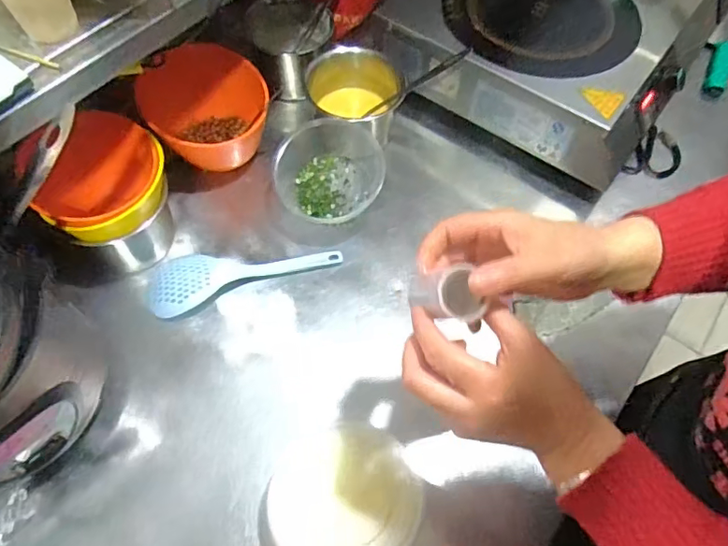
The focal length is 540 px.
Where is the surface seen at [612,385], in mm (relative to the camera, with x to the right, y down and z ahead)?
(296, 135, 639)

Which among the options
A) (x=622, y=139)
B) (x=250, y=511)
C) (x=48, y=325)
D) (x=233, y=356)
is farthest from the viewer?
(x=622, y=139)

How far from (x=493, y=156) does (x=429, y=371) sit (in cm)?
53.9

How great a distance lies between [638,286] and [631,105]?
0.403m

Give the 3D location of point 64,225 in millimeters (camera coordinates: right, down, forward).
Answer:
(-322, -51, 575)

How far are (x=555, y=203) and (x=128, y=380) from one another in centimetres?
61.3

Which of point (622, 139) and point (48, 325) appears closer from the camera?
point (48, 325)

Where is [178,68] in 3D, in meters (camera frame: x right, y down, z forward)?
(-0.249, -0.274, 0.718)

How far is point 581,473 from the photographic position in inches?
13.61

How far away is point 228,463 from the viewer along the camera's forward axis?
580 mm

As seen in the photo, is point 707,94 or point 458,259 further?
point 707,94

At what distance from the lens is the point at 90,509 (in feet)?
1.805

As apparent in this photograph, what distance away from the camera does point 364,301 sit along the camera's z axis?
66.9 centimetres

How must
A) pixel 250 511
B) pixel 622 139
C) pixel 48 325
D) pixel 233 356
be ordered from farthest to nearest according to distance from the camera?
pixel 622 139, pixel 233 356, pixel 250 511, pixel 48 325

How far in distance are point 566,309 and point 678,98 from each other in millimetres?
465

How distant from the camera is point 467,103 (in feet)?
2.527

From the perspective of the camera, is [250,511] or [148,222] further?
[148,222]

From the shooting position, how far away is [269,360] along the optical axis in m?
0.629

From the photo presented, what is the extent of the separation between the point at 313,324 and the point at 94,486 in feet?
0.945

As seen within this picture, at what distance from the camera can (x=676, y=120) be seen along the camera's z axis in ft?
2.788

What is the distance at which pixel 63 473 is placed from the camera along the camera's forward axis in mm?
548

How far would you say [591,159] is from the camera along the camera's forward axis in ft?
2.312

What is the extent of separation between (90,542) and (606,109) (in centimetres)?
76.6
